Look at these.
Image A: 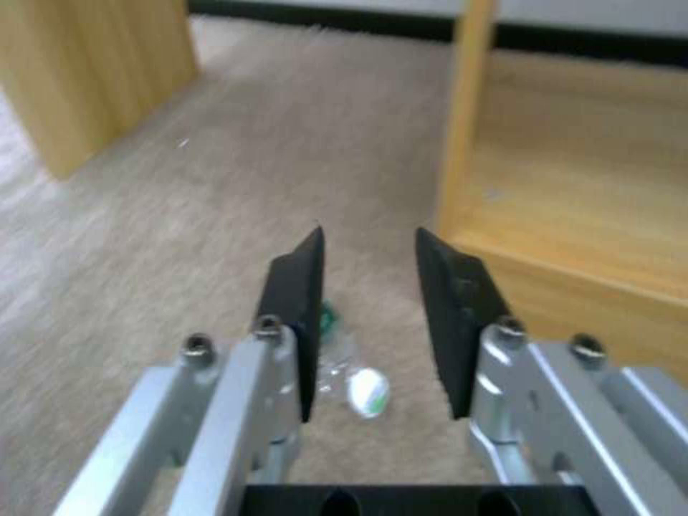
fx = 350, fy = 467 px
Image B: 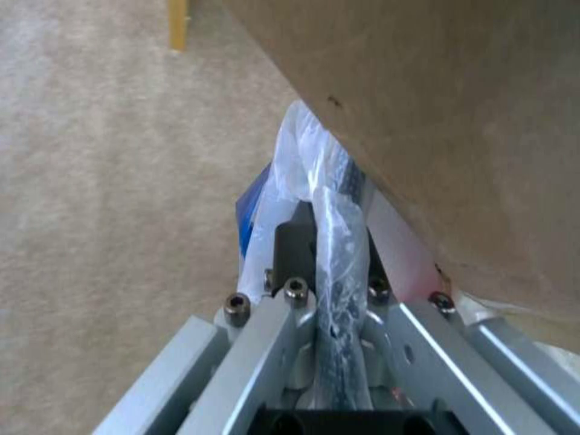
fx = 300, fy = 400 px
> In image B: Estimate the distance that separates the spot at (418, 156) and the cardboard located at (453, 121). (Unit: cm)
~1.3 cm
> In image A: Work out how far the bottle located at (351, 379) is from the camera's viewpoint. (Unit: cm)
~38.0 cm
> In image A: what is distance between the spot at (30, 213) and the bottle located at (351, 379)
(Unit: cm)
~61.1 cm
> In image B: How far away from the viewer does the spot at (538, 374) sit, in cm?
~6.7 cm
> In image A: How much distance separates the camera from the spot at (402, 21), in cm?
~87.8 cm
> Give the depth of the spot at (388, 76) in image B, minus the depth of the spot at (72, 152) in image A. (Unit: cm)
-57.7 cm
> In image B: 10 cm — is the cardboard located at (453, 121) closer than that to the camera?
Yep
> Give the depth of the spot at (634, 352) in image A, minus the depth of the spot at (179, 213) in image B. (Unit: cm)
-9.9 cm
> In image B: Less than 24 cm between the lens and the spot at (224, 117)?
Nope
